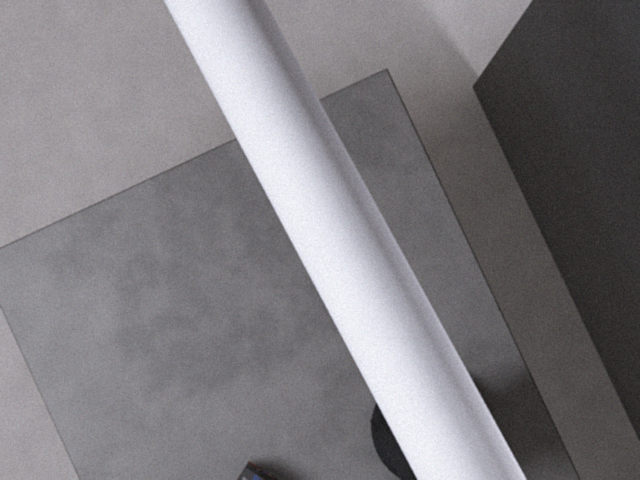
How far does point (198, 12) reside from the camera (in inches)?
53.12

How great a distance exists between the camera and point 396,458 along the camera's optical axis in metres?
1.625

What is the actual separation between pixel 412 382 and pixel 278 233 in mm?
598

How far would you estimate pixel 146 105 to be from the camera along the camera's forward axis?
272.0 centimetres

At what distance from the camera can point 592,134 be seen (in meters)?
1.948

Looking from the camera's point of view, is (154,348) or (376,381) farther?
(154,348)

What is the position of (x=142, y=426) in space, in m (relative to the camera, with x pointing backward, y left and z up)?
(-1.830, 0.203, -0.214)

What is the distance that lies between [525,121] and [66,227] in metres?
0.811

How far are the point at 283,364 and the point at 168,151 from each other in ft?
3.141

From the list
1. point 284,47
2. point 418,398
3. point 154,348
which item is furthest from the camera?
point 154,348

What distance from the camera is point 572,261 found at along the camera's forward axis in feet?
8.288

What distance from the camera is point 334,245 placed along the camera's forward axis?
1293 millimetres

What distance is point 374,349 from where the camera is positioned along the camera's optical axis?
1.278 m

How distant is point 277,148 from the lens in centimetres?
131.6

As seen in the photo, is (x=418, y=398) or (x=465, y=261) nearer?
(x=418, y=398)

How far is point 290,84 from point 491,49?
144.1cm

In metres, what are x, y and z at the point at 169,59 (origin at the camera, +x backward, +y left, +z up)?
(-2.723, 0.256, 0.308)

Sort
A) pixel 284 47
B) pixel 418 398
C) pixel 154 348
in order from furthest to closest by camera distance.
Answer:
pixel 154 348 > pixel 284 47 > pixel 418 398

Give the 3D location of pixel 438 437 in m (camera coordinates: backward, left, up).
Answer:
(-1.253, -0.093, -0.155)

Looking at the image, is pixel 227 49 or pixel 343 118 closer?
pixel 227 49

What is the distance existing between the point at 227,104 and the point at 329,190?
0.120 m

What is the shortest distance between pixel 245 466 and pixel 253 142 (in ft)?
1.930

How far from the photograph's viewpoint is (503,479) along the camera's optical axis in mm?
1248
